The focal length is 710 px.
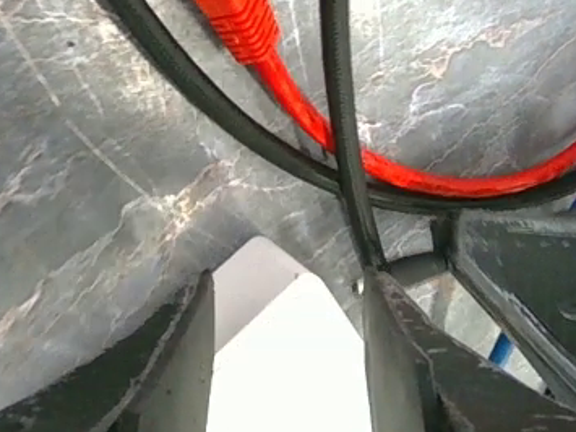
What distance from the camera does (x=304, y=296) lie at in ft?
0.541

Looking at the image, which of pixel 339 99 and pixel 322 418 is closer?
pixel 339 99

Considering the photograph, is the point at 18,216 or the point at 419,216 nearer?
the point at 18,216

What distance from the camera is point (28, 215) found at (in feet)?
0.467

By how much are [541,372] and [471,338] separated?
6.9 centimetres

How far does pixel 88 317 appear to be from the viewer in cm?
16.1

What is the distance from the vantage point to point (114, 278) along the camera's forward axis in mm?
160

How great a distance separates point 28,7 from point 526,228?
0.129 meters

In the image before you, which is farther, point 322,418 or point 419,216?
point 419,216

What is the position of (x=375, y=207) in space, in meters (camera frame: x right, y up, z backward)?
(0.024, 0.003, -0.195)

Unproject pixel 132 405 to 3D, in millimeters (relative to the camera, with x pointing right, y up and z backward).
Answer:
(-18, -21, -80)

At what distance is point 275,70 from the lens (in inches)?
6.02

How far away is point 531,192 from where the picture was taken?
0.231m

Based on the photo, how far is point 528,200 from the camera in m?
0.231

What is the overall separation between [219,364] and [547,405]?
9.1 cm

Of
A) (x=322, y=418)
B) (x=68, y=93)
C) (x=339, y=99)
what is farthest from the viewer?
(x=322, y=418)

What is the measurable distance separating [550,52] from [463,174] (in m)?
0.047

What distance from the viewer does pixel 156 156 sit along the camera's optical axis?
6.03 inches

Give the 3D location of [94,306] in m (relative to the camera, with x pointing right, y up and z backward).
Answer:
(-0.044, -0.020, -0.160)

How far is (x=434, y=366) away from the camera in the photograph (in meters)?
0.093

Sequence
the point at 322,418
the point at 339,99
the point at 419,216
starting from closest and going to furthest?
the point at 339,99
the point at 322,418
the point at 419,216

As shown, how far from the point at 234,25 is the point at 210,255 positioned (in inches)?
2.32

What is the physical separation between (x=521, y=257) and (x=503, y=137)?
2.01 inches
